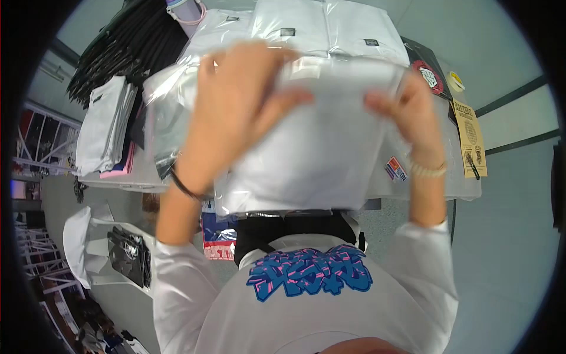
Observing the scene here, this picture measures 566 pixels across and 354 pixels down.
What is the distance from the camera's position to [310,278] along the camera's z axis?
0.22 m

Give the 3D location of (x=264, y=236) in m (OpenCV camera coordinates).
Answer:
(-0.076, 0.159, 0.549)

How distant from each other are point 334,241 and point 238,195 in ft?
0.93

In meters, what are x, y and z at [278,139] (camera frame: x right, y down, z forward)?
(-0.012, -0.051, 0.197)

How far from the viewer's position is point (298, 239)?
0.50 metres

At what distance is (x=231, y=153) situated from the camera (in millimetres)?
143

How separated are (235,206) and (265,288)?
0.23 meters

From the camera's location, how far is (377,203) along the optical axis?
94.8 centimetres

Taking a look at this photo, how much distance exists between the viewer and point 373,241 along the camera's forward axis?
1.04 meters

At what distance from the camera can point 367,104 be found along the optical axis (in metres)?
0.15

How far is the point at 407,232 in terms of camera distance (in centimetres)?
26.9

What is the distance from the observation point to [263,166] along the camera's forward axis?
9.46 inches

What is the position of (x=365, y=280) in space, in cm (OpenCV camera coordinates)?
(10.3, 12.6, 20.3)

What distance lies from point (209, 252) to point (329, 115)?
1.10m

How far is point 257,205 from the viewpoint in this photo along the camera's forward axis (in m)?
0.40
